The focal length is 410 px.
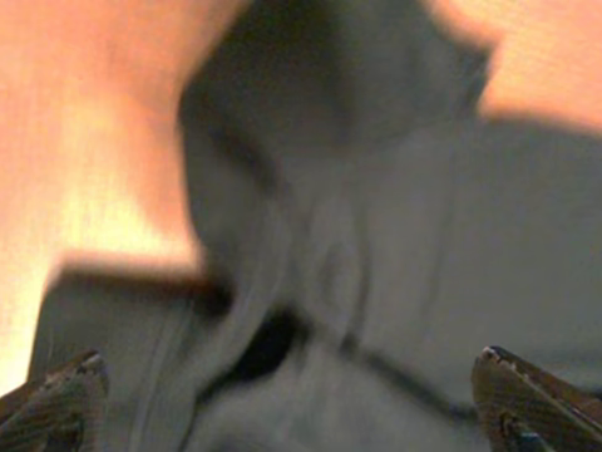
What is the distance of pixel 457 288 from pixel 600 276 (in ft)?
0.406

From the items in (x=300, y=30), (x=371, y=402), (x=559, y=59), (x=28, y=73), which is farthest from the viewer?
(x=559, y=59)

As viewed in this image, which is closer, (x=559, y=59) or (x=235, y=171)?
(x=235, y=171)

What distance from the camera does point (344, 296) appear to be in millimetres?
252

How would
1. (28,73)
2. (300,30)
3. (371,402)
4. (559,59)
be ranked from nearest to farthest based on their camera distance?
(28,73) < (300,30) < (371,402) < (559,59)

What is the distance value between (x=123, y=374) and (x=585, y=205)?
0.329 m

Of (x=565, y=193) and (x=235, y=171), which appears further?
(x=565, y=193)

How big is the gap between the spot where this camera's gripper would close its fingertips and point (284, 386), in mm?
162

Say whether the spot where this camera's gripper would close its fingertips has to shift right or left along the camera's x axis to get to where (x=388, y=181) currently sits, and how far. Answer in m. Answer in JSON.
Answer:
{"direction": "right", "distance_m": 0.057}

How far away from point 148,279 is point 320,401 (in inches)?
5.02

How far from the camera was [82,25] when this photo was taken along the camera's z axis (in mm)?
205

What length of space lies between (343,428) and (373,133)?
185 millimetres

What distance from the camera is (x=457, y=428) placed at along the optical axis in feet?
0.916

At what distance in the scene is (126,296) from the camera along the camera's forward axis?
217 mm

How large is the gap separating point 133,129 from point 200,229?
63 mm

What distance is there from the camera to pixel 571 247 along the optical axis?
0.298 metres

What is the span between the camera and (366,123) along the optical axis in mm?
250

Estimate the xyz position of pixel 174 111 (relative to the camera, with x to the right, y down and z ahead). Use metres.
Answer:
(-0.069, -0.062, 0.219)

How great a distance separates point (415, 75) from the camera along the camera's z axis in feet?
0.843

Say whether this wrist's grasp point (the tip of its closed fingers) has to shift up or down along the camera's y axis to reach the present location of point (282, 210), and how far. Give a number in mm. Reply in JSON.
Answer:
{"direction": "up", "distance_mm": 43}

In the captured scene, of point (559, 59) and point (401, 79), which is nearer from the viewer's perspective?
point (401, 79)

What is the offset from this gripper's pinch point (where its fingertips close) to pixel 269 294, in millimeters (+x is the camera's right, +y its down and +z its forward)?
(-16, 6, 144)

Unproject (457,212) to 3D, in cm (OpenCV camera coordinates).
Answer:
(10.2, -0.9, 27.0)

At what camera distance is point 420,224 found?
0.263 meters

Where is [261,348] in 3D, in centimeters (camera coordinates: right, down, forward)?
(-2.4, 7.2, 23.9)

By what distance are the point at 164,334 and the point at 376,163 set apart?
0.160m

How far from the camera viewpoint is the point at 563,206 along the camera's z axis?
294 millimetres
